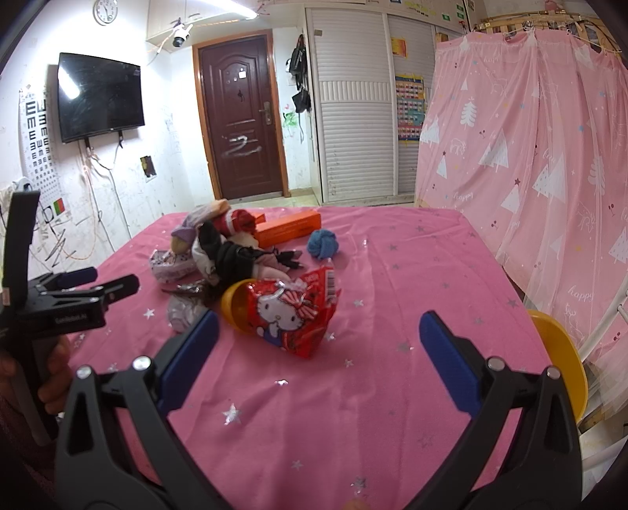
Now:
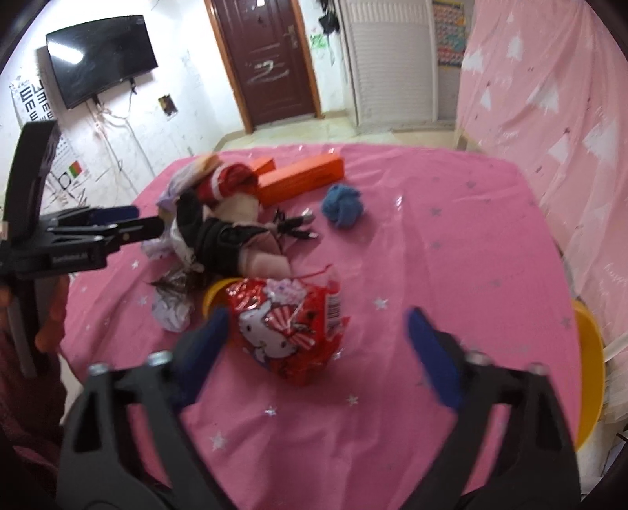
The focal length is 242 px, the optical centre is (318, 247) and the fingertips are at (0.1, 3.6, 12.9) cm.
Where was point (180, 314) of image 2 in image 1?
[197, 313]
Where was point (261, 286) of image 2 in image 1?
[272, 283]
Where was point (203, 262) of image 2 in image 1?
[220, 274]
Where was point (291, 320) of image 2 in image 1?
[299, 299]
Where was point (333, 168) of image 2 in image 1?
[313, 221]
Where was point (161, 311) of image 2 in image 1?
[178, 312]
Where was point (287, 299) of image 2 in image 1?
[294, 287]
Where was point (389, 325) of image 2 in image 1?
[367, 314]
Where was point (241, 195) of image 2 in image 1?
[245, 234]
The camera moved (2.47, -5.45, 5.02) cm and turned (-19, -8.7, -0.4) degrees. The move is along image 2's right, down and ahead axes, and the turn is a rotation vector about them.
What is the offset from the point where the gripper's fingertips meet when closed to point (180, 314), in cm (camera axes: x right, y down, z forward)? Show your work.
Same point in image 1: (197, 313)
Lens distortion: large, but it mostly cancels out here
Without the rotation = (197, 313) rotated by (19, 8.7, 0.4) degrees = (243, 229)
Parallax in y = 229 - 314 = -85 px
Pixels from centre = 229 - 247 = -18 px
Depth = (focal length × move down - pixels from centre × move ahead) / parallax = (242 × (-5.45) - (-18) × 5.02) / (-85) = (-1318.9 - (-90.36)) / (-85) = -1228.54 / (-85) = 14.5 cm
Right of the camera ≈ -9.6 cm
Down from the camera ≈ 4.7 cm
Offset = (right, down, depth) - fingertips = (-9.6, 4.7, 14.5) - (0.1, 3.6, 12.9) = (-9.7, 1.1, 1.6) cm
Is that point where the fingertips would close? no
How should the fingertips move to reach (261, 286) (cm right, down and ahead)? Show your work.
Same point in image 1: (272, 283)
Lens distortion: small
Without the rotation = (272, 283) rotated by (19, 8.7, 0.4) degrees = (309, 202)
Parallax in y = 202 - 286 = -84 px
Pixels from centre = 202 - 247 = -45 px
Depth = (focal length × move down - pixels from centre × move ahead) / parallax = (242 × (-5.45) - (-45) × 5.02) / (-84) = (-1318.9 - (-225.9)) / (-84) = -1093 / (-84) = 13.0 cm
Right of the camera = (x - centre x) × depth / focal length = (261 - 318) × 13.0 / 242 = -3.1 cm
Down from the camera = (y - centre y) × depth / focal length = (286 - 247) × 13.0 / 242 = 2.1 cm
Offset = (right, down, depth) - fingertips = (-3.1, 2.1, 13.0) - (0.1, 3.6, 12.9) = (-3.2, -1.5, 0.1) cm
Is that point where the fingertips would close? maybe
